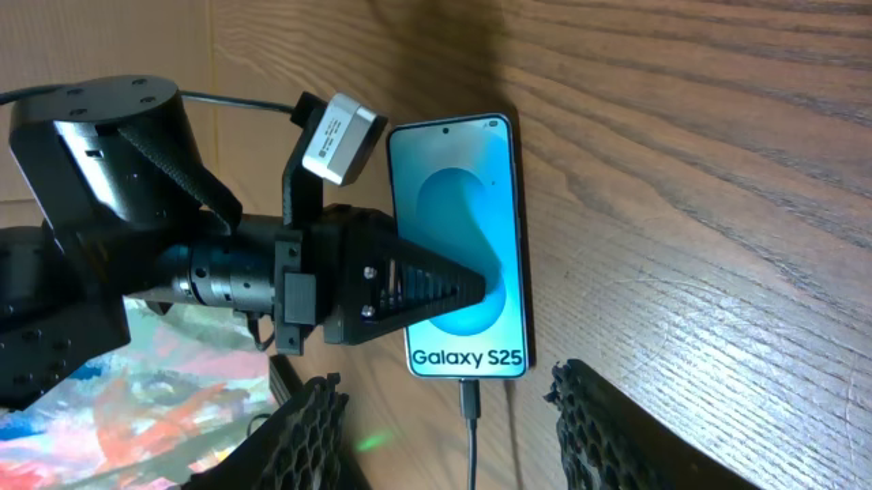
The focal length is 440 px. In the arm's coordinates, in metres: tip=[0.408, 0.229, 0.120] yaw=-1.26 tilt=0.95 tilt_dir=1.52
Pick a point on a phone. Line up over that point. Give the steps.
Phone: pixel (457, 245)
Going straight down, the gripper lands at: (697, 305)
Error right in the image ~ -0.112 m
Error up in the image ~ 0.013 m
Image right, in the arm's axes = (cos(yaw), sin(yaw)) = (cos(-1.26), sin(-1.26)) = (0.306, -0.952)
Image up, in the arm's axes = (-sin(yaw), cos(yaw)) = (0.952, 0.306)
Move = error right * image right + error up * image up = -0.112 * (0.306, -0.952) + 0.013 * (0.952, 0.306) = (-0.022, 0.111) m
New position = tip + move = (0.408, 0.229) + (-0.022, 0.111) = (0.386, 0.340) m
Distance to move = sqrt((-0.022)**2 + 0.111**2) = 0.113 m
Lined up before the move (within 0.02 m)? 0.113 >= 0.02, so no
